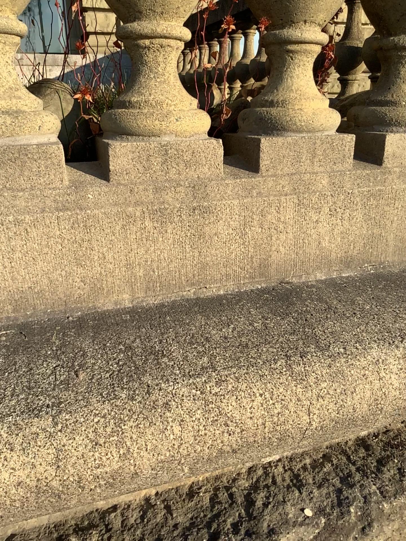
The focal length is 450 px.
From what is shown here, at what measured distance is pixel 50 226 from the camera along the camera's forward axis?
67 centimetres

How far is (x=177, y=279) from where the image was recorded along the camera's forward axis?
765 millimetres

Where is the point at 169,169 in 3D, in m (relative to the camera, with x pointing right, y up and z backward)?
(-0.05, 0.15, -0.73)

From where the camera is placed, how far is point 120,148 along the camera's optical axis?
701mm

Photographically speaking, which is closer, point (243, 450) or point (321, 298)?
point (243, 450)

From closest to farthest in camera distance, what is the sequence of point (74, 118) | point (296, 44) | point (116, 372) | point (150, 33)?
point (116, 372) < point (150, 33) < point (296, 44) < point (74, 118)

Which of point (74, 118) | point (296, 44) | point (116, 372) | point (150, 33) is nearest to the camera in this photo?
point (116, 372)

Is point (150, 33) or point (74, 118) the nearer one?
point (150, 33)

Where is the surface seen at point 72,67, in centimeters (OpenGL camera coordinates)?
(-25, 38, -86)

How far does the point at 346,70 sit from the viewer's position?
225 cm

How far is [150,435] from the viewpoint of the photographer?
1.77ft

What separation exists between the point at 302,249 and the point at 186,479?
0.44 meters

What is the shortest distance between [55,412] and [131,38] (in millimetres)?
567

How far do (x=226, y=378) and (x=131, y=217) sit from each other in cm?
29

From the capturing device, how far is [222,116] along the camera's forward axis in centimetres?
94

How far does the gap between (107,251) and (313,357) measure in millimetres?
347

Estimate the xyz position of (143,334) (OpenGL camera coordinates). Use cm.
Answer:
(-9, -10, -67)

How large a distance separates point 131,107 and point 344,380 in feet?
1.72

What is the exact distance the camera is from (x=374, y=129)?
88 centimetres

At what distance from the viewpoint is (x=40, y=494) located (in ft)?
1.69

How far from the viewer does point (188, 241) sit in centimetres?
75

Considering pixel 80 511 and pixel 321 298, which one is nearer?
pixel 80 511

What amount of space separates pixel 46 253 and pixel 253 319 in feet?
1.10
